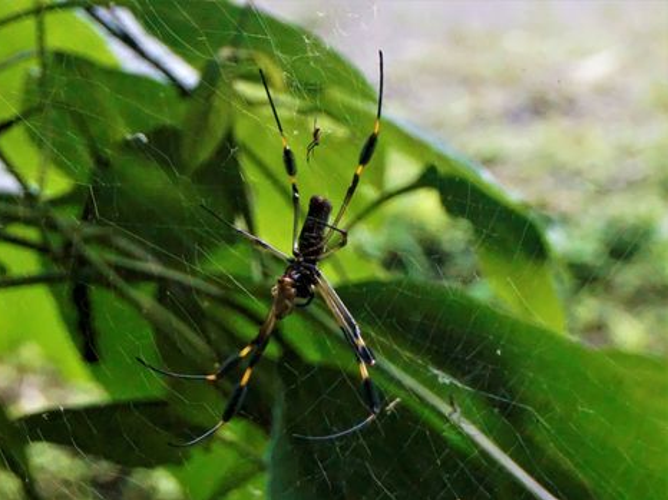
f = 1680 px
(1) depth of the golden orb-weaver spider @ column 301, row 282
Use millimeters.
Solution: about 472 millimeters
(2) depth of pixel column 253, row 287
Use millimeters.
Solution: about 473 millimeters
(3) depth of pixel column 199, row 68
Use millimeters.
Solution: about 466 millimeters
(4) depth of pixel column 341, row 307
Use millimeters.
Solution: about 476 millimeters
